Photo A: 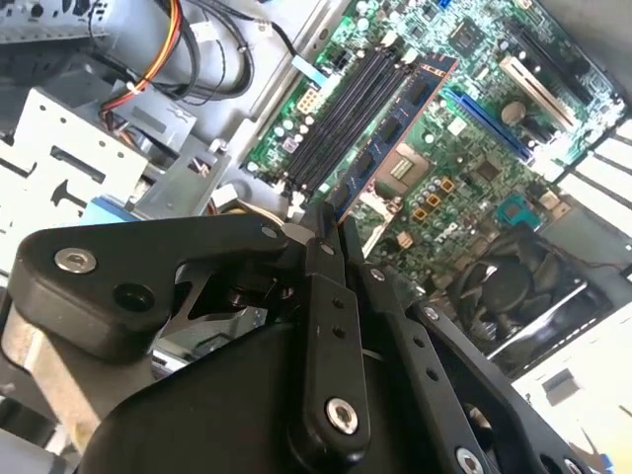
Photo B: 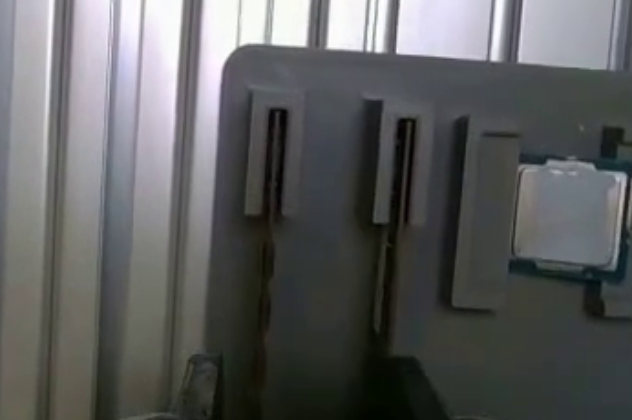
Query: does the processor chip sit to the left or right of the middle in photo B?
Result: right
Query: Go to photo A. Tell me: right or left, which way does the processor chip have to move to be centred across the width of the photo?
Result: left
